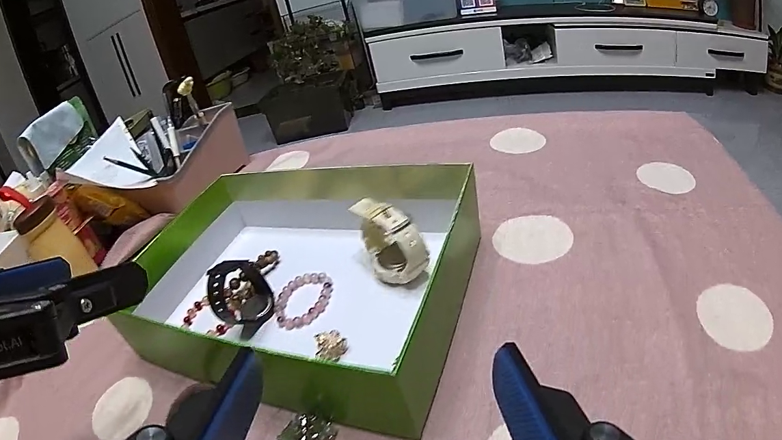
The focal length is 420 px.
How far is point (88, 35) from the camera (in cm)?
222.3
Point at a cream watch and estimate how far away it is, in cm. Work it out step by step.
Location: (403, 267)
Edge pixels: (378, 202), (408, 282)
Size in pixels = √((408 − 378)² + (282 − 202)²) = 85 px
Actual size ≈ 6.8 cm
Distance = focal length × actual size ÷ size in pixels = 420 × 6.8 ÷ 85 = 33.6 cm
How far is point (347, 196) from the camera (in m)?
0.40
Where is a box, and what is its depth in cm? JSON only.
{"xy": [258, 211], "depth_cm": 45.3}
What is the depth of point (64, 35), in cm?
296.4
